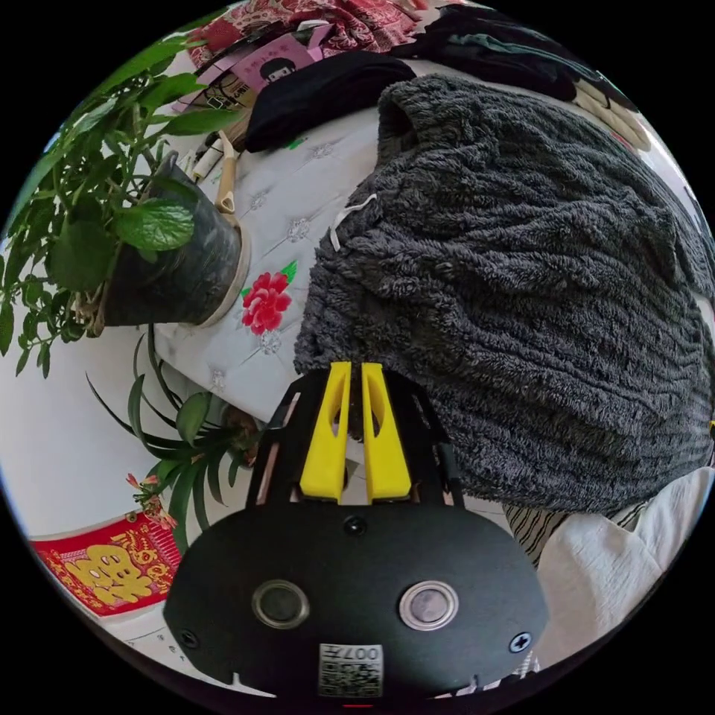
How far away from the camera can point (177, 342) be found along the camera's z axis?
0.276 m

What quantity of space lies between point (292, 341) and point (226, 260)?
4.61 inches

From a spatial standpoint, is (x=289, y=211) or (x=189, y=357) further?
(x=189, y=357)

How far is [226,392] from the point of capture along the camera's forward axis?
0.229m

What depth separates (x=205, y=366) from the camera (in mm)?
242

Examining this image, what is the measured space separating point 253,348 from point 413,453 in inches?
7.68

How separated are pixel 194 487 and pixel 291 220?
0.625 metres

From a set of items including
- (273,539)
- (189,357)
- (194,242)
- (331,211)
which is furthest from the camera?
(189,357)

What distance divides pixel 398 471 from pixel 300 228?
23.2 cm

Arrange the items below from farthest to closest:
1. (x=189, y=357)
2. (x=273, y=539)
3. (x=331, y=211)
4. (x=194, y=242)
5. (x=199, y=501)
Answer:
(x=199, y=501), (x=189, y=357), (x=331, y=211), (x=194, y=242), (x=273, y=539)

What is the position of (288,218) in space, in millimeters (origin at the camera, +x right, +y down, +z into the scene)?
(-82, -165, 195)

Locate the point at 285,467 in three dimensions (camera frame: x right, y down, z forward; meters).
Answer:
(-0.026, 0.036, 0.065)

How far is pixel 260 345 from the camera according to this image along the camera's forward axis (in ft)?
0.661

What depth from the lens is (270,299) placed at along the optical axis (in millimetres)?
200

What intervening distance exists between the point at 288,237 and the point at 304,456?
8.65 inches

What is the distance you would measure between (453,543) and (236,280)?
269mm

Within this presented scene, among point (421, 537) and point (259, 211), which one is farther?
point (259, 211)

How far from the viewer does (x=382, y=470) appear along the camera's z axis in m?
0.066

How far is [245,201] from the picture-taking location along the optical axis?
22.3cm

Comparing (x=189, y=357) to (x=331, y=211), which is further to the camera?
(x=189, y=357)

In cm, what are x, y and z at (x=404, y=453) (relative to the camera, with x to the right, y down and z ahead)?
(1.6, 3.3, 7.1)

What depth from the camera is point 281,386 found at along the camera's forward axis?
0.632ft

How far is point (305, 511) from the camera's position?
0.159ft
